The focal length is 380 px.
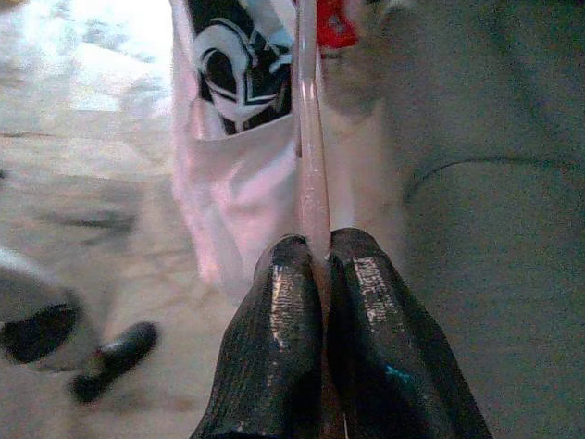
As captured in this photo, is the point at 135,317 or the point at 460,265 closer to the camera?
the point at 460,265

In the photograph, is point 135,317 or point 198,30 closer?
point 198,30

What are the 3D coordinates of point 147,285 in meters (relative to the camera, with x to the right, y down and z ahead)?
(-0.320, 0.146, 0.824)

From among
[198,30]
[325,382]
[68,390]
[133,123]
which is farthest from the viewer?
[133,123]

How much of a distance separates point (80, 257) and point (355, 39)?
2.691 ft

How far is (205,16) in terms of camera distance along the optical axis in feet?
0.99

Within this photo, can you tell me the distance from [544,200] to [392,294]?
0.50 metres

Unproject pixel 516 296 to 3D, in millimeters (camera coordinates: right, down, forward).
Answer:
(245, 85, 409)

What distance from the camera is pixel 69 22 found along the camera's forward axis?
54.90 inches

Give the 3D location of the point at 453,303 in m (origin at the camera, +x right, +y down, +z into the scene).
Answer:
(0.191, 0.100, 0.446)

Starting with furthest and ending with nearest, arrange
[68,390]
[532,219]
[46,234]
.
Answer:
[46,234] → [68,390] → [532,219]

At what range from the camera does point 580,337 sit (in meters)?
0.38

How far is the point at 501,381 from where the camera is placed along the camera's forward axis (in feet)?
1.22

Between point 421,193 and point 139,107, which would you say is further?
point 139,107

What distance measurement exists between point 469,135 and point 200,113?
15.11 inches

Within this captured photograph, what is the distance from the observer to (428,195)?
0.53 m

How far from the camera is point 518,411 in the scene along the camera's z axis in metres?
0.35

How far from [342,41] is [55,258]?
32.74 inches

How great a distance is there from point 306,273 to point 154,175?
100.0cm

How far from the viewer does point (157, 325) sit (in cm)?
77.3

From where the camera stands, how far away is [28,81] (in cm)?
119.3

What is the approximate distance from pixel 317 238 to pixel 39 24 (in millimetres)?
1758

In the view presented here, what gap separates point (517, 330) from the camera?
0.39 metres
